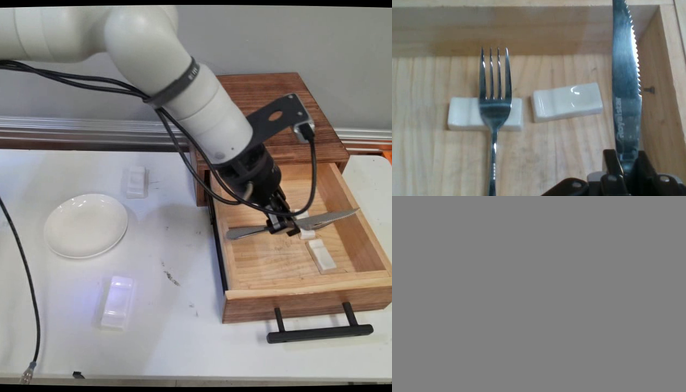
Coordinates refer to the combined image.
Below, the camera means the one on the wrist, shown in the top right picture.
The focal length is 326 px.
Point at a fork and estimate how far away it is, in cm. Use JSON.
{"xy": [495, 127], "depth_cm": 33.2}
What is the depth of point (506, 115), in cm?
33.5
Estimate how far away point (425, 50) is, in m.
0.36
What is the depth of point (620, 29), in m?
0.17
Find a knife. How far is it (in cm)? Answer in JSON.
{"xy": [626, 89], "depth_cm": 17.1}
